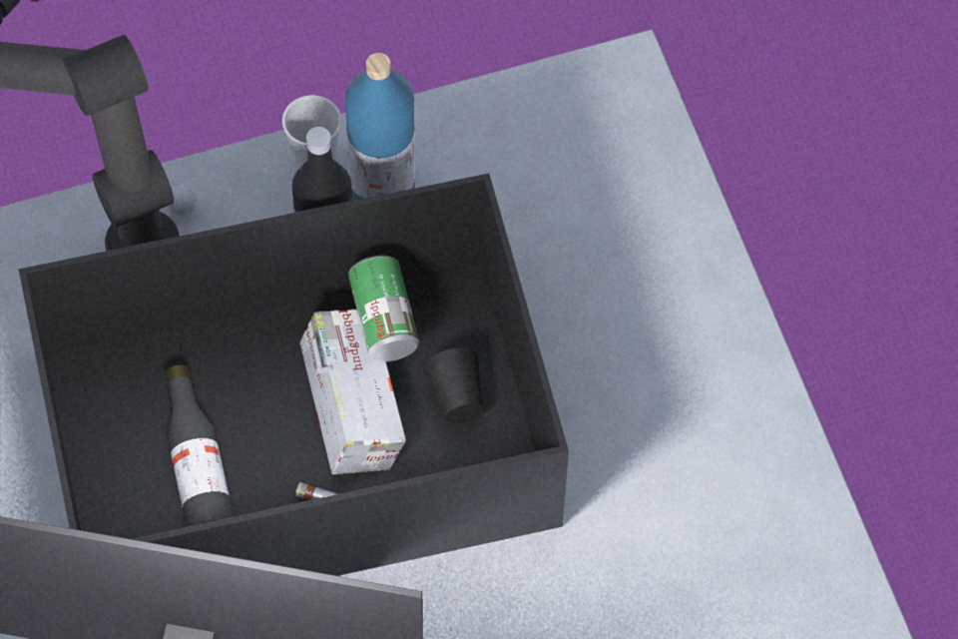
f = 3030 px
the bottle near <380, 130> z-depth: 384cm
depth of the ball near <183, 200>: 401cm
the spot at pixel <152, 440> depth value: 388cm
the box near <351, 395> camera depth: 381cm
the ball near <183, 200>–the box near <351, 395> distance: 40cm
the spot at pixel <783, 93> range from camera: 516cm
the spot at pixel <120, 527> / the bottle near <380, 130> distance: 60cm
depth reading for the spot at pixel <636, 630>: 376cm
